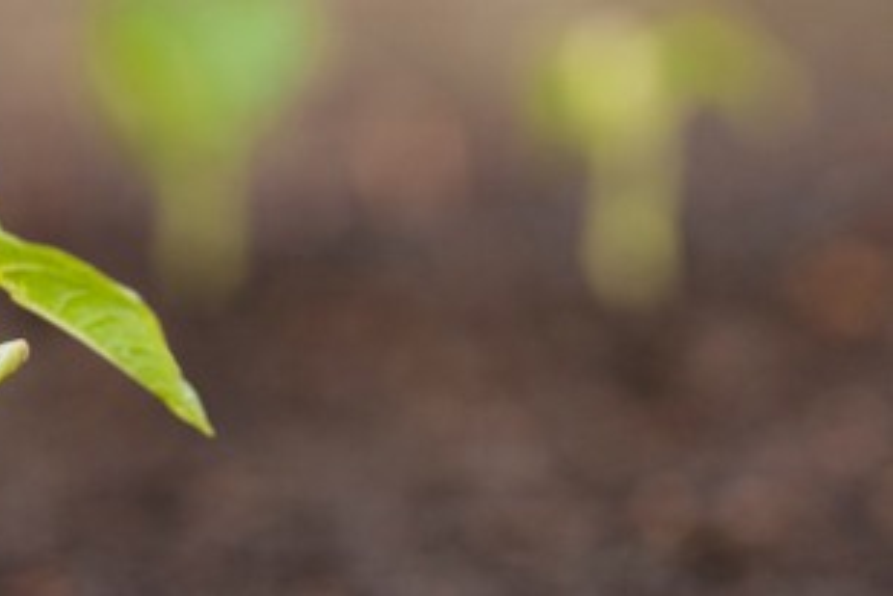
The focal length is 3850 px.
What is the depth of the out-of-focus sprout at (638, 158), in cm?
136.7
